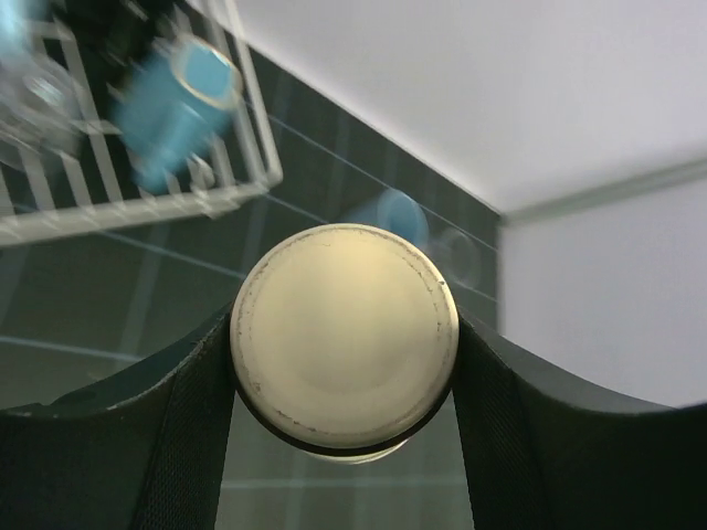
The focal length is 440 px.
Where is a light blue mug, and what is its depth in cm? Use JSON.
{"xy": [182, 96], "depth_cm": 32.6}
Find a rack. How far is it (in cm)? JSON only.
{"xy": [102, 214], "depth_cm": 39.9}
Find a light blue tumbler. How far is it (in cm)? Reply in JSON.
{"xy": [393, 212], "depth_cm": 56.4}
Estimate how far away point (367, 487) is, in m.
0.558
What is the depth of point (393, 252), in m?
0.128
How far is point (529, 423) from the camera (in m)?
0.082
